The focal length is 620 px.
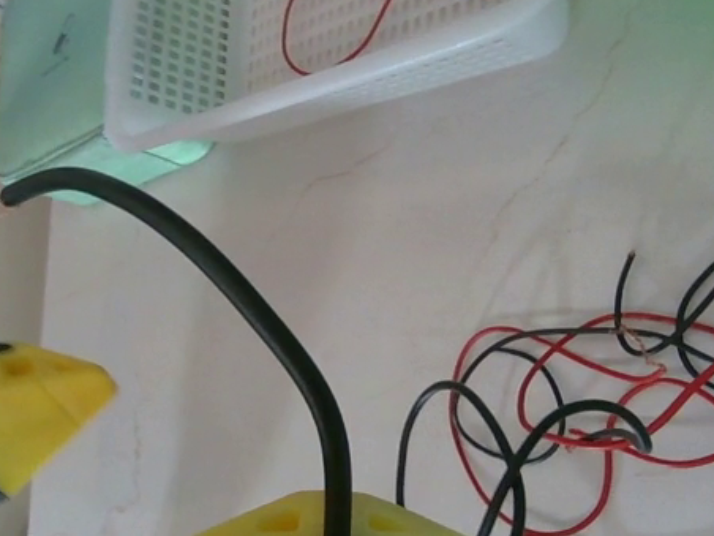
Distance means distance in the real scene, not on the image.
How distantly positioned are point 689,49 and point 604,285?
0.125m

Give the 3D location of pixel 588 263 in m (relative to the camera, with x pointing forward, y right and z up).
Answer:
(0.338, 0.123, 0.002)

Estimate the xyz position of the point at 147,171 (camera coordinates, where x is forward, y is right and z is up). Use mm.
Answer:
(565, -192, 88)

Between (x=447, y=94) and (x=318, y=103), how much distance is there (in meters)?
0.083

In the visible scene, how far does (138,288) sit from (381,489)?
323 millimetres

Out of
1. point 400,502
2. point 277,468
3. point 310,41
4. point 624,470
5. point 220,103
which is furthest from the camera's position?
point 220,103

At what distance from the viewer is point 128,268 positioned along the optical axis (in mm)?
602

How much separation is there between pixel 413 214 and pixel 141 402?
0.321 m

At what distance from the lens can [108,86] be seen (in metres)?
0.462

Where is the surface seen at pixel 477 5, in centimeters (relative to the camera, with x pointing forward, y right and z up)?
(39.6, 7.4, 16.2)

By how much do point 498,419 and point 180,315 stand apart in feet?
1.000

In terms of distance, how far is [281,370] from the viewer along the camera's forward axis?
0.459 m

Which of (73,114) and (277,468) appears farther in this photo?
(73,114)

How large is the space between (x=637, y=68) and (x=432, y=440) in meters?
0.236

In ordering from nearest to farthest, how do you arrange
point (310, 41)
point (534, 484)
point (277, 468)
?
point (534, 484), point (277, 468), point (310, 41)

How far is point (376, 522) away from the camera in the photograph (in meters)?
0.080

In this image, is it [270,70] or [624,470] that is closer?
[624,470]

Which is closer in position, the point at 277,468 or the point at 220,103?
the point at 277,468

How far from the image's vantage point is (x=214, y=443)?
0.492m

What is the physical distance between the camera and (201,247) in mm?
80

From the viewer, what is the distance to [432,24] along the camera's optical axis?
41.4 cm

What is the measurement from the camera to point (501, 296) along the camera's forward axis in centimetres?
36.5

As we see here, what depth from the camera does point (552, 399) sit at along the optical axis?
33.8cm
